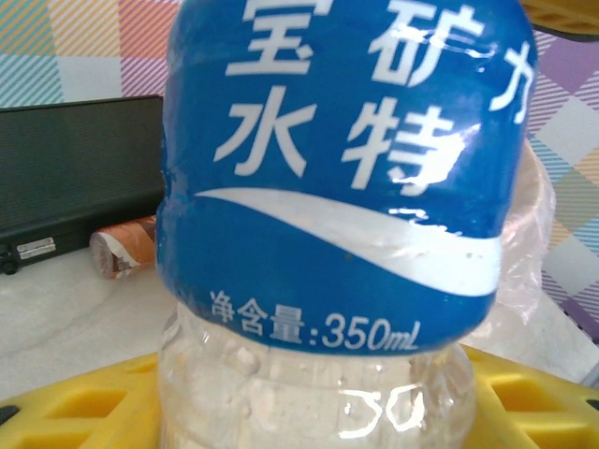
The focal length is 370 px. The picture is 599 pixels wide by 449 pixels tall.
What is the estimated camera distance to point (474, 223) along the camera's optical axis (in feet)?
0.203

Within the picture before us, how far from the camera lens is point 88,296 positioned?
0.401 metres

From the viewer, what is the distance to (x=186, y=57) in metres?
0.065

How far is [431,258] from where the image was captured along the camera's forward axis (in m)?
0.059

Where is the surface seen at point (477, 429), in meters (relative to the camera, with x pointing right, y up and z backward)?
(0.030, -0.034, -0.060)

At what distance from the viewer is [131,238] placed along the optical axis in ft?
1.290

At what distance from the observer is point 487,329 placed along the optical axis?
22.6 centimetres

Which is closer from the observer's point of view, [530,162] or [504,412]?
[504,412]

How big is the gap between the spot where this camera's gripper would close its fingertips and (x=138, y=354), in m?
0.345

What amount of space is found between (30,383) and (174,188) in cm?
37.8

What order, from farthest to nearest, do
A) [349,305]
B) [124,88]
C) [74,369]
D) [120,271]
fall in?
[124,88]
[120,271]
[74,369]
[349,305]

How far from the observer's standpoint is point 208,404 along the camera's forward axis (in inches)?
2.48

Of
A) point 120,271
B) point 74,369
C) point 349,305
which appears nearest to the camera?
point 349,305

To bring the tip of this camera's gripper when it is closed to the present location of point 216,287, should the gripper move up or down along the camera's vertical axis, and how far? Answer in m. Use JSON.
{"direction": "up", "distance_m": 0.025}

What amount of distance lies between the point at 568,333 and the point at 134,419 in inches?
29.30

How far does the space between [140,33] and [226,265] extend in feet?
2.085

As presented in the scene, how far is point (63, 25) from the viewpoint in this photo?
1.660ft

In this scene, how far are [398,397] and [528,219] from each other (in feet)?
0.643

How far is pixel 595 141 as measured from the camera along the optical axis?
2.030 ft

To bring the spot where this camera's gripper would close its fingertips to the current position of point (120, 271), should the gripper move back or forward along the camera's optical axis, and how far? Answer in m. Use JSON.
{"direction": "forward", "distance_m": 0.301}

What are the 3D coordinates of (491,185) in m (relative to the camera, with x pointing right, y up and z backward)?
(0.034, 0.007, -0.062)

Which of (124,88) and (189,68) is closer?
(189,68)

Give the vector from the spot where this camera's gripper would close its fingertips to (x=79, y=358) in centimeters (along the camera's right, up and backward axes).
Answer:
(-21.4, -9.7, -26.7)

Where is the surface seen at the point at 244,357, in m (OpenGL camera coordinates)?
(-0.009, -0.023, -0.063)

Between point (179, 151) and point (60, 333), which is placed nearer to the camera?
point (179, 151)

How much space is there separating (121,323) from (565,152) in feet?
2.505
